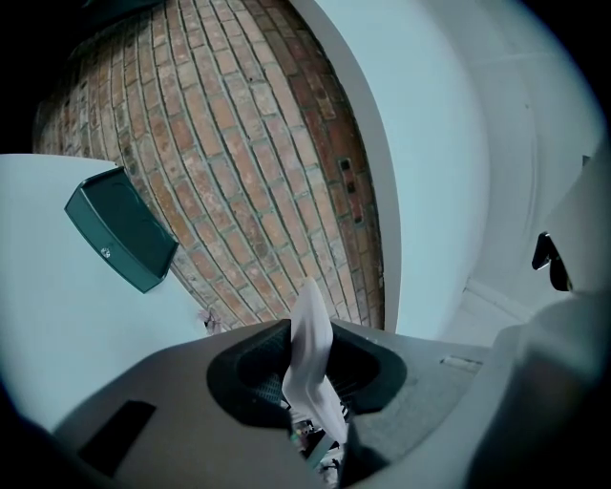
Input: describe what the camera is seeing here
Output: A wide-angle view past a gripper with a thin white item between its dark pads, looking towards brickwork and pale surfaces.
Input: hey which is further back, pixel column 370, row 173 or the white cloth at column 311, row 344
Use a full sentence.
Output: When pixel column 370, row 173 and the white cloth at column 311, row 344 are compared by camera distance, the farther is pixel column 370, row 173.
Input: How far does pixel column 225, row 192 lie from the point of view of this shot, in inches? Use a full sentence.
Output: The distance from the camera to pixel column 225, row 192 comes out to 13.7 in.
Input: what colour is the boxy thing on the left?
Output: dark green
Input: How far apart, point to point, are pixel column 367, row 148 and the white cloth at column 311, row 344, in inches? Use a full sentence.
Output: Pixel column 367, row 148 and the white cloth at column 311, row 344 are 19.7 in apart.
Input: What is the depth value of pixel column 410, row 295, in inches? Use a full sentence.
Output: The scene depth at pixel column 410, row 295 is 22.4 in.
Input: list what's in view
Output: A brick surface, a boxy object on the left, pale smooth panels, a gripper and a thin white item between its dark pads.
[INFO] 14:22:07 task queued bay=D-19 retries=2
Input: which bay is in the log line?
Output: D-19
